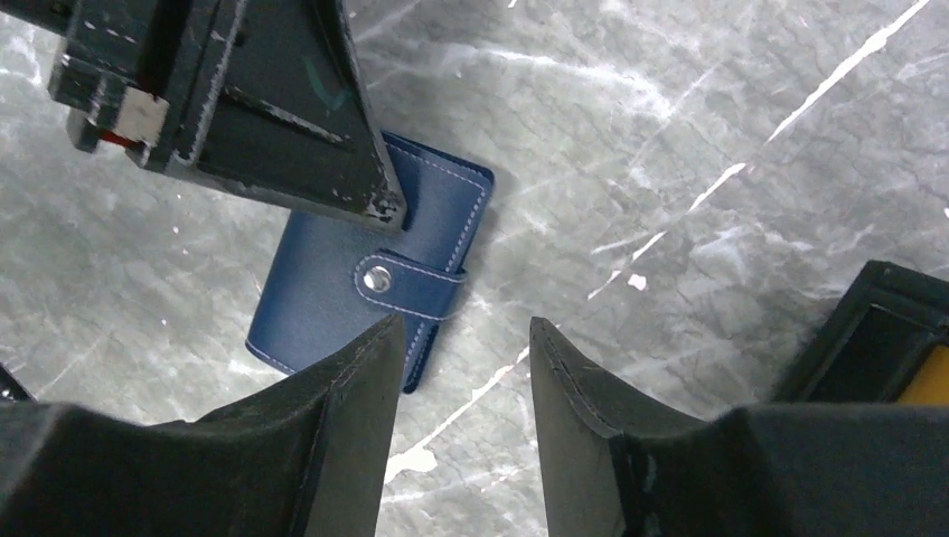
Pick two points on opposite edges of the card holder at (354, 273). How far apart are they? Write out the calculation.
Actual size ~ 7.4 cm
Opposite edges: (284, 232), (454, 295)
Size in pixels = sqrt((454 - 284)**2 + (295 - 232)**2) = 181 px
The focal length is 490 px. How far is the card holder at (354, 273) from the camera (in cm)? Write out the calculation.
Distance from the camera = focal length * actual size / size in pixels = 490 * 7.4 / 181 = 20.0 cm
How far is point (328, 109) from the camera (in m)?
0.146
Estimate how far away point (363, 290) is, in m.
0.195
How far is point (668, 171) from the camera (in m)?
0.197
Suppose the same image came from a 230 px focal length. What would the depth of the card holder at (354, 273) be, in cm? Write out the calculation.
Distance from the camera = focal length * actual size / size in pixels = 230 * 7.4 / 181 = 9.4 cm
